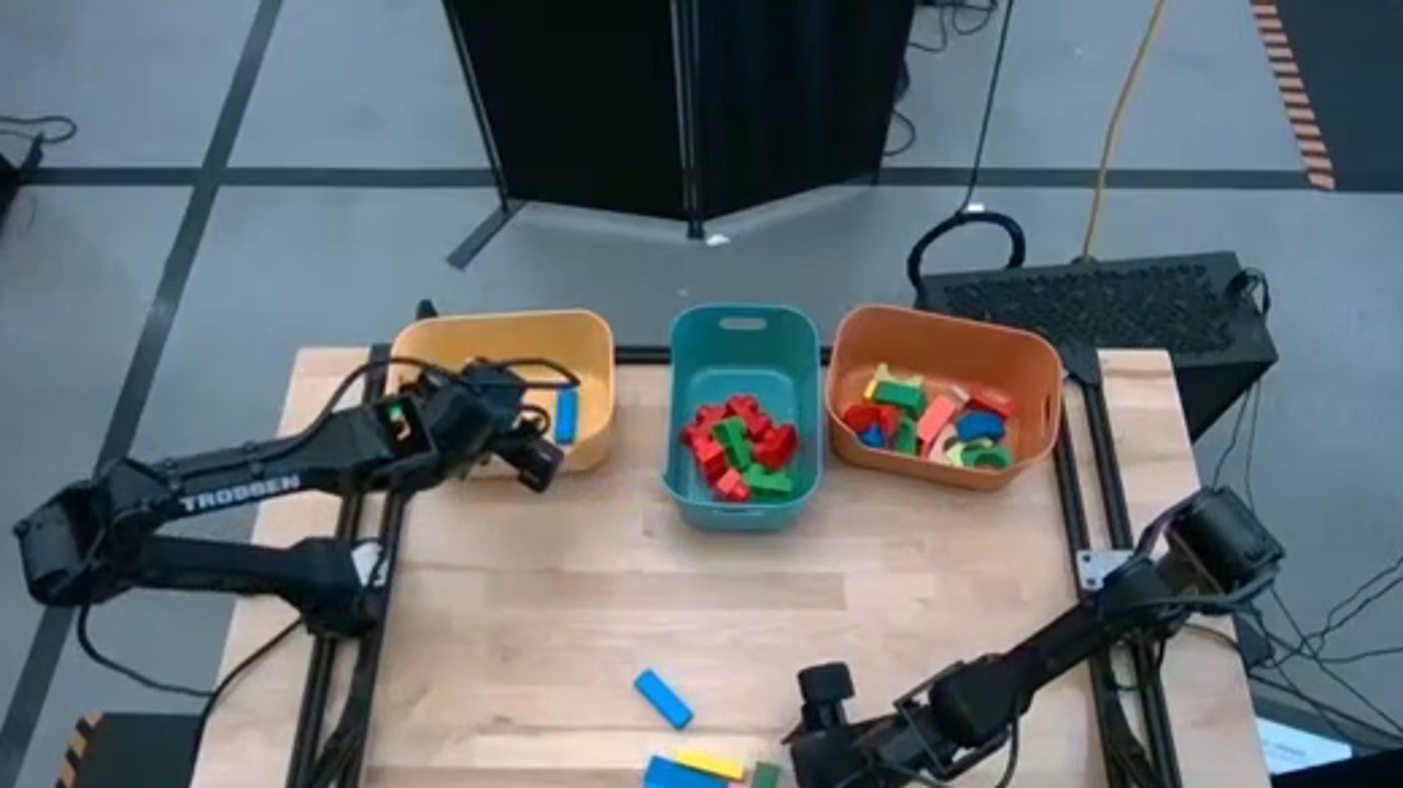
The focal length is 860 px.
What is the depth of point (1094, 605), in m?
0.676
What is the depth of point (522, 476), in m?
0.918
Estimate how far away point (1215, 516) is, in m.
0.661
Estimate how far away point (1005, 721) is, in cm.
72.6
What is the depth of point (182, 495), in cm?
68.9
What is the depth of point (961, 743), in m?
0.751
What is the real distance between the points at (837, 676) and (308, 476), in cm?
54.4
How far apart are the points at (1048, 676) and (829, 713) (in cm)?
25.9
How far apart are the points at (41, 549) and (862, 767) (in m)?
0.692
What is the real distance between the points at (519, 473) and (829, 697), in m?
0.400
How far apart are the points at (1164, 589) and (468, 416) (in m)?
0.598
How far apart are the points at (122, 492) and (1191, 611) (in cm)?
84.0
